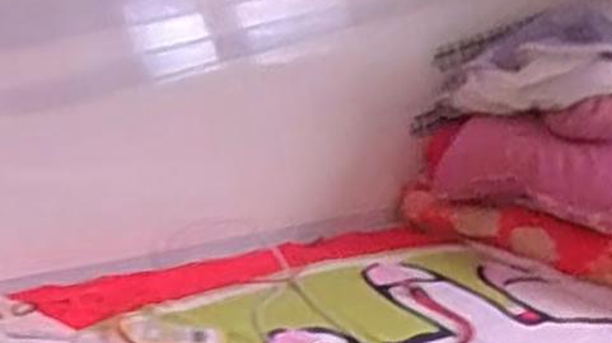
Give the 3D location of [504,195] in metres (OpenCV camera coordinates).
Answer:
(0.286, 0.035, 1.390)

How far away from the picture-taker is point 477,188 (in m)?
1.41

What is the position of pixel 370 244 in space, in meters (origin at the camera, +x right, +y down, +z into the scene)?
(0.097, 0.110, 1.425)

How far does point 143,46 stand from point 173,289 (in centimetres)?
31.9

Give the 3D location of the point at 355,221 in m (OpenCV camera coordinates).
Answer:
(0.077, 0.080, 1.496)

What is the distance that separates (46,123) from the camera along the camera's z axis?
4.110 feet

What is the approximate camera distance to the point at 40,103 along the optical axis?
1.18 m

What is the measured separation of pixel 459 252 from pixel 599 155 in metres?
0.23

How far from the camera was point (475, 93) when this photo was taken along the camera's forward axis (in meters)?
1.40

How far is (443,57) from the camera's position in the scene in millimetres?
1570

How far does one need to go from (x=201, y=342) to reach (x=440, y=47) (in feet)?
2.51

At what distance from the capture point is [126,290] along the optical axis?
3.946ft

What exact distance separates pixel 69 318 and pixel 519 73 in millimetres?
693

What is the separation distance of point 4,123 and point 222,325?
0.40 metres

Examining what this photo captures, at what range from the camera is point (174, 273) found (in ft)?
4.09

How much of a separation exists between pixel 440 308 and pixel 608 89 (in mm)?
386

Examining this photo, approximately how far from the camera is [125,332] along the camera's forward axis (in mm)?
1053

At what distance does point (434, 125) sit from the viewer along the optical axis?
1.51 m
